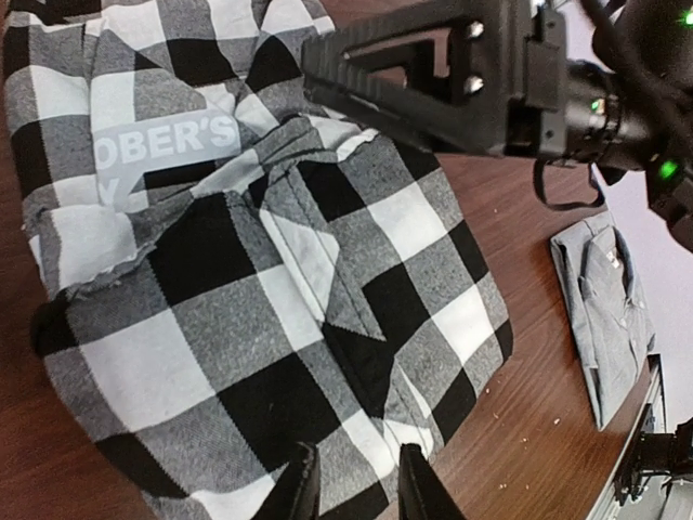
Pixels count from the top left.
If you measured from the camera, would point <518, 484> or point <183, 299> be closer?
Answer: Point <183, 299>
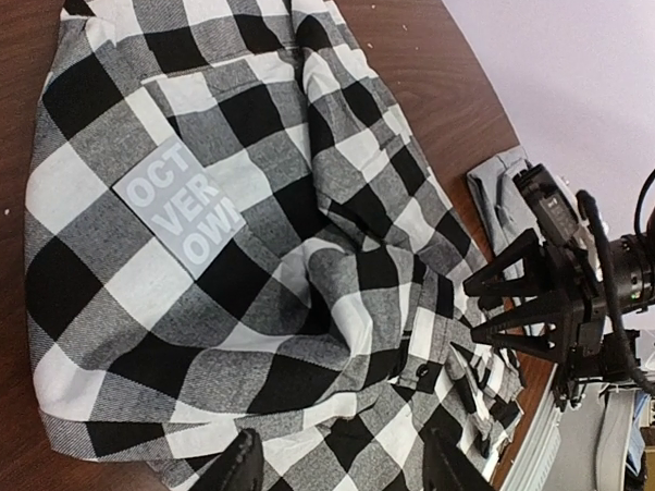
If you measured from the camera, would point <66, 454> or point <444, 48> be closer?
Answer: Point <66, 454>
